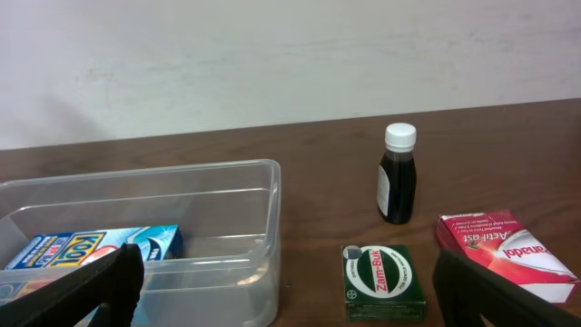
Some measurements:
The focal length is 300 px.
**Question:** Would a small rightward step of the gripper, as seen by the wrist camera, shrink its side-to-side gap to the bottle at (396, 180)?
**Answer:** Yes.

**Question:** Is it false that the red box at (487, 235) sits right of the photo's centre?
**Answer:** No.

**Question:** Relative to the green Zam-Buk box at (384, 296), is steering to the left a move away from or toward it?
**Answer:** Away from.

**Question:** If you pull the white cap at (400, 131) toward the centre of the photo, on which side of it are you, left or right?
**Answer:** Left.

